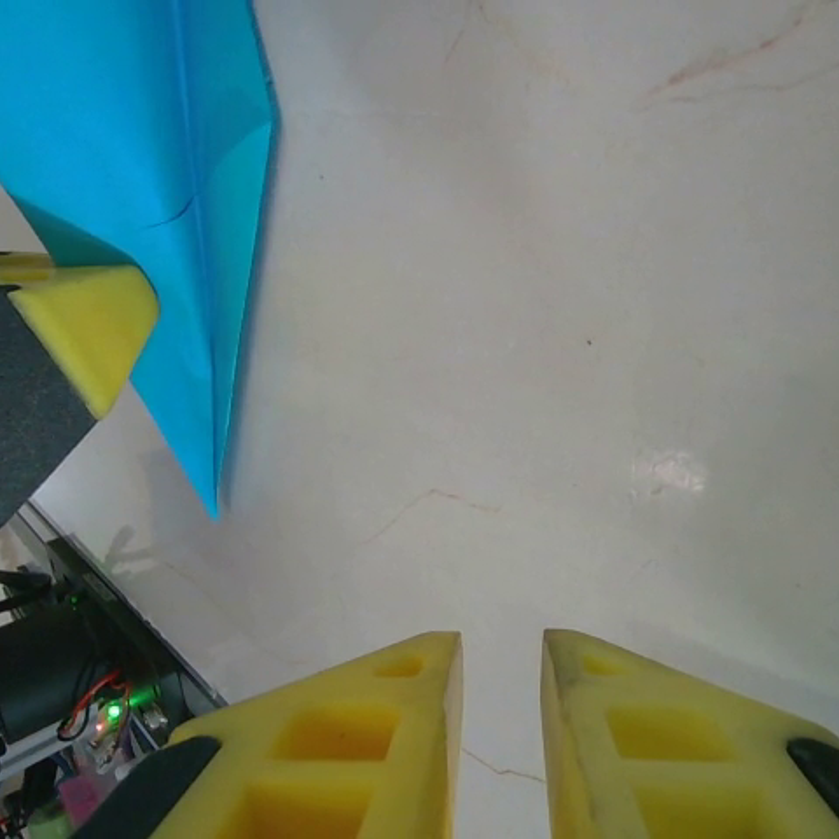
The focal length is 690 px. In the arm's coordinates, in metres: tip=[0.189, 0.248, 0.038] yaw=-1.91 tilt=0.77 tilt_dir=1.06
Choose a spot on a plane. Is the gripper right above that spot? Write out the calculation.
Plane: at (147, 156)
Going straight down, the gripper lands at: (624, 581)
Offset right in the image: about -0.127 m
Offset up in the image: about 0.068 m
Image right, in the arm's axes = (cos(yaw), sin(yaw)) = (cos(-1.91), sin(-1.91)) = (-0.333, -0.943)
Image up, in the arm's axes = (-sin(yaw), cos(yaw)) = (0.943, -0.333)
Move = offset right * image right + offset up * image up = -0.127 * (-0.333, -0.943) + 0.068 * (0.943, -0.333) = (0.106, 0.097) m
Target = tip + move = (0.189, 0.248) + (0.106, 0.097) = (0.295, 0.345) m
Length of the move = sqrt(0.106^2 + 0.097^2) = 0.144 m
Lined up (within 0.02 m)? 0.144 >= 0.02, so no
